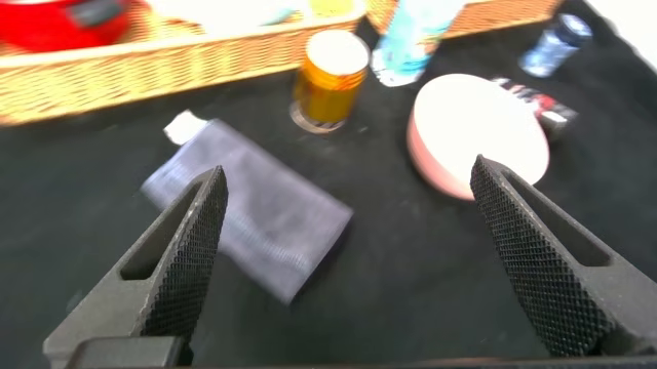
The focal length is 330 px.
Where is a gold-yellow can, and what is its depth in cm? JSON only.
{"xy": [334, 66], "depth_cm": 31.3}
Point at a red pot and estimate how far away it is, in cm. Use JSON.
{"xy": [44, 25], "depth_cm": 29.6}
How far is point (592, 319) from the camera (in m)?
0.07
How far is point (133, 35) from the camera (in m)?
0.38
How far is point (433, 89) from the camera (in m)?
0.36
